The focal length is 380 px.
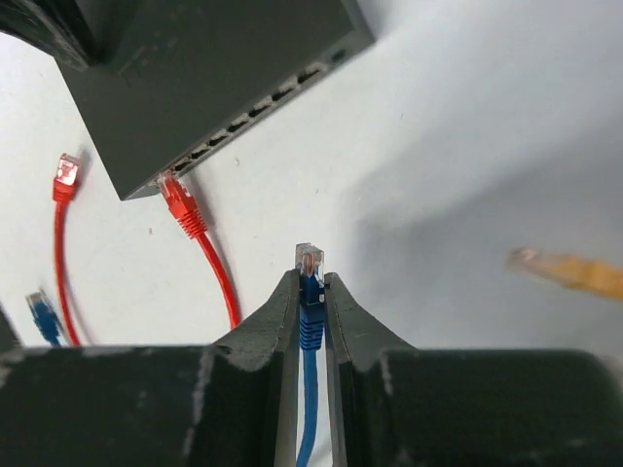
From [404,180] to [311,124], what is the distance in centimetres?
5.1

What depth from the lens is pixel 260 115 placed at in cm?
18.4

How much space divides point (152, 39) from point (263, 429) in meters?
0.19

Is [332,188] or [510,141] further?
[332,188]

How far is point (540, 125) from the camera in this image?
0.14 meters

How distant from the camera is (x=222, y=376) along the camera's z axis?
0.04 metres

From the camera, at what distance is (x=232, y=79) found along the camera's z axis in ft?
0.55

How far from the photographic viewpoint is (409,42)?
151mm

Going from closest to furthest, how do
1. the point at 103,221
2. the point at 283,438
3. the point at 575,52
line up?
the point at 283,438, the point at 575,52, the point at 103,221

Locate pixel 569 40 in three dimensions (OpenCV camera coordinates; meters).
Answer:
(0.086, -0.066, 0.127)

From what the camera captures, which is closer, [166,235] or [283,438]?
[283,438]

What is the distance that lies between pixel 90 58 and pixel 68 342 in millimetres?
247

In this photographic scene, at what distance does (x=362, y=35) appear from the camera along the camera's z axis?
0.482ft

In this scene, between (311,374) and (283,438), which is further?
(311,374)

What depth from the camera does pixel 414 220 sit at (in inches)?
6.52

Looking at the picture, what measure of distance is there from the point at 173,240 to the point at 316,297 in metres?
0.13

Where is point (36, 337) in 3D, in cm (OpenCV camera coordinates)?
(-26.4, 9.5, 35.5)

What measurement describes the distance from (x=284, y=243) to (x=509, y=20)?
13.5 centimetres

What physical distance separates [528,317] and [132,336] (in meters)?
0.26

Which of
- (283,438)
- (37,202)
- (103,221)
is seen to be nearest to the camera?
(283,438)

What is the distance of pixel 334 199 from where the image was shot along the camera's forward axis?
0.596 feet

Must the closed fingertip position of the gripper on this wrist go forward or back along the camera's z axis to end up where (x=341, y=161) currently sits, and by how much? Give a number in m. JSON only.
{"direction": "forward", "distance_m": 0.026}

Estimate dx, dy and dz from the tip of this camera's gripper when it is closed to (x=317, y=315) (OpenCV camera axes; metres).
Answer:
(0.002, 0.013, -0.007)

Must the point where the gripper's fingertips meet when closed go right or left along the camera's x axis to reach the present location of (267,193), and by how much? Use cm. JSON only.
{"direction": "left", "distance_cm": 2.4}

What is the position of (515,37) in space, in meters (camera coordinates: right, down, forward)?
(0.071, -0.071, 0.134)

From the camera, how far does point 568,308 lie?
0.14 m

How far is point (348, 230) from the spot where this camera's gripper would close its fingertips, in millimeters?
41
